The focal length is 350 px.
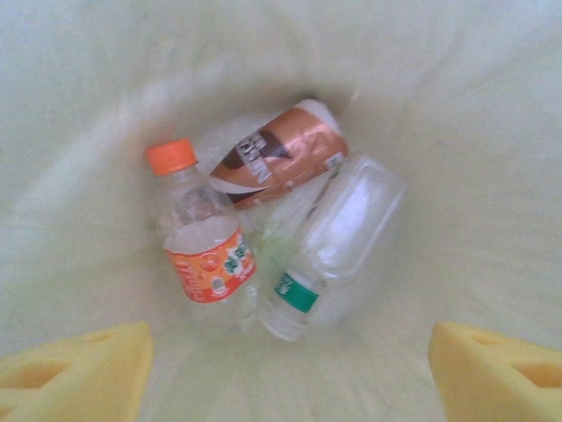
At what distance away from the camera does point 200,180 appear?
0.232 metres

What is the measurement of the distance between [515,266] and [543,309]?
27mm

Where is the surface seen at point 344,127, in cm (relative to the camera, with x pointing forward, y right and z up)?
(27.2, 4.7, 6.7)

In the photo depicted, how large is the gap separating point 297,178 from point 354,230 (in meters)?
0.061

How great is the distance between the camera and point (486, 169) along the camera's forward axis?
200mm

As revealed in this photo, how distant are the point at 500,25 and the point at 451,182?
0.113 m

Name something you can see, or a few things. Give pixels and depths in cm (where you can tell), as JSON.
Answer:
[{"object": "pale liner", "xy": [457, 132], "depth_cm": 20.0}, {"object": "green band", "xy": [297, 293]}, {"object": "orange-capped bottle", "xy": [200, 240], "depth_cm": 22.7}, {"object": "brown-labelled bottle", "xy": [279, 158], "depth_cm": 26.1}]

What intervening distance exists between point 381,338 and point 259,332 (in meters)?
0.100

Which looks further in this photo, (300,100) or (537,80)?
(300,100)

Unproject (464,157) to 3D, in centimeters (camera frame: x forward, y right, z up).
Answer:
(21.1, 11.0, 3.3)

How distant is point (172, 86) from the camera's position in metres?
0.165

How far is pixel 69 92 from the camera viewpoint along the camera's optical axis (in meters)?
0.119

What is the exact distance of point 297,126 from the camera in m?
0.257

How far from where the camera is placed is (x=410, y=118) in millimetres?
218

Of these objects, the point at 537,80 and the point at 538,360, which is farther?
the point at 537,80

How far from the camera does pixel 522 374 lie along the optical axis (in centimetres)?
6.3

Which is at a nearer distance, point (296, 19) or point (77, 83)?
point (77, 83)

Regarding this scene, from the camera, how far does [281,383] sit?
0.808 feet
